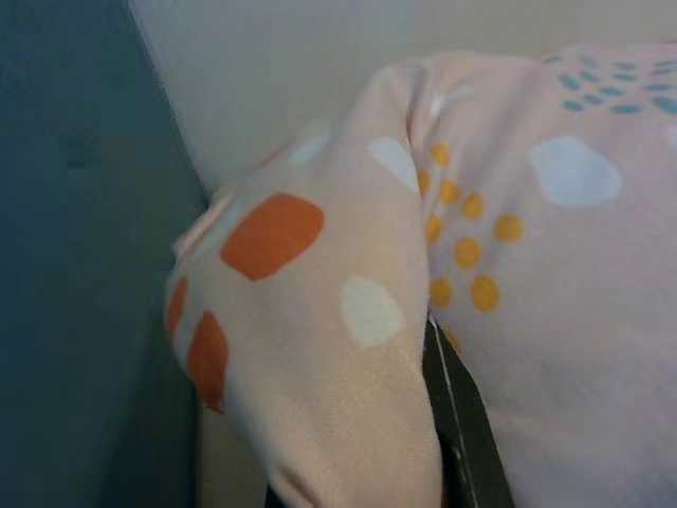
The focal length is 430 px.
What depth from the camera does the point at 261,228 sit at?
0.298ft

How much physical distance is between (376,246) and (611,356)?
47 mm

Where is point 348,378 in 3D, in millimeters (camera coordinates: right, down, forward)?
(1, 20, 69)

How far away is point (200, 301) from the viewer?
0.09 meters

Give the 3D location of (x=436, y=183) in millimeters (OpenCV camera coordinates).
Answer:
(25, -18, 114)

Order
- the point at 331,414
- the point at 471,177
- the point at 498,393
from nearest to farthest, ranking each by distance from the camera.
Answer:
the point at 331,414 → the point at 498,393 → the point at 471,177

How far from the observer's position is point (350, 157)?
100mm

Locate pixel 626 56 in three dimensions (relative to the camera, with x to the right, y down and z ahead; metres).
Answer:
(0.096, -0.067, 0.145)

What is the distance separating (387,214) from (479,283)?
0.090ft

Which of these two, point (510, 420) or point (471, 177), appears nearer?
point (510, 420)

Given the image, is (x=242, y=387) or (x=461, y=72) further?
(x=461, y=72)

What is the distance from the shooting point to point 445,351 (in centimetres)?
8.2

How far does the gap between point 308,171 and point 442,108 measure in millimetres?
51

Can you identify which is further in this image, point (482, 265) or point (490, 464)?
point (482, 265)

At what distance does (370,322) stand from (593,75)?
0.371 feet

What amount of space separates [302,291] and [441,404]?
31 mm

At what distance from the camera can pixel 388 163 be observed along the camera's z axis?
101 millimetres

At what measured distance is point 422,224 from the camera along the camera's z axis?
0.10 m

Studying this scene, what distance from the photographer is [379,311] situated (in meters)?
0.08

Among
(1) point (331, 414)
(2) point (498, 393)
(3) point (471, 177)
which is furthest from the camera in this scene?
(3) point (471, 177)

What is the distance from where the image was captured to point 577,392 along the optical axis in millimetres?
78

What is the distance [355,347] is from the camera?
0.236ft

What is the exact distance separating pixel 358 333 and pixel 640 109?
9.8 cm
